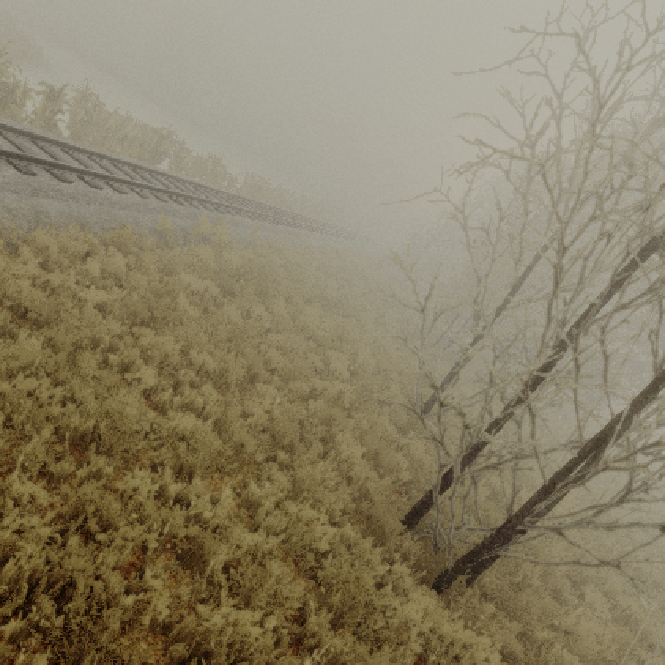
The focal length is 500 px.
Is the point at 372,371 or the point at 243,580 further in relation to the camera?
the point at 372,371

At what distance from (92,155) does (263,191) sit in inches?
712

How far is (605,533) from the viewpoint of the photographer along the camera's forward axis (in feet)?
44.2

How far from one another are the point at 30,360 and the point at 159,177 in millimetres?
13066

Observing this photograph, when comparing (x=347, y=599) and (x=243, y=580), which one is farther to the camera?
(x=347, y=599)

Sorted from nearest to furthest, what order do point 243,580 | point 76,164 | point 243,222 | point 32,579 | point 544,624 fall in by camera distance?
point 32,579 → point 243,580 → point 544,624 → point 76,164 → point 243,222

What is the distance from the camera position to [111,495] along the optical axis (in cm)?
434

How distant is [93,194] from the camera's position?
10.4 m

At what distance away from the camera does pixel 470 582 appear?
7.36 m

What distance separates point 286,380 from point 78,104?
46.6 ft

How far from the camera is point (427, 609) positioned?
20.3 ft

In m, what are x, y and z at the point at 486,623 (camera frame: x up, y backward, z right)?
(-3.52, -6.69, 1.82)

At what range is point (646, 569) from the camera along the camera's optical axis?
12649mm

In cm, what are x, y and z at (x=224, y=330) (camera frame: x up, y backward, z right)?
(6, -887, -197)

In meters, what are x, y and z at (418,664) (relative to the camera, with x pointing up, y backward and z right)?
(-3.58, -5.88, 0.88)

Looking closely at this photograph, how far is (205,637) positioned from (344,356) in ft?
26.3

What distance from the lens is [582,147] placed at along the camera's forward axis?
10.2 meters

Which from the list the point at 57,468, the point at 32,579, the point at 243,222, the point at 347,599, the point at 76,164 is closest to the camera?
the point at 32,579

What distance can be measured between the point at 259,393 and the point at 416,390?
3960 mm

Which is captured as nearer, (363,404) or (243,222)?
(363,404)

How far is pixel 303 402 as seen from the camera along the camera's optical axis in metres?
9.82

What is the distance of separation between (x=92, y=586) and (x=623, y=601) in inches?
395

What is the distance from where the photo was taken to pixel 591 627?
8.22m
